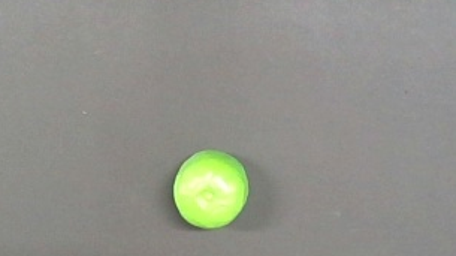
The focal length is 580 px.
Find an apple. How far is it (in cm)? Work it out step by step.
Location: (213, 189)
Edge pixels: (210, 150), (210, 229)
Size in the image = 229 - 150 = 79 px
Actual size ~ 8.0 cm
Depth = focal length * actual size / size in the image = 580 * 8.0 / 79 = 58.7 cm
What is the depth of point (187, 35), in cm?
60.6
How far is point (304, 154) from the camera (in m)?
0.62
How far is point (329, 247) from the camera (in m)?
0.64
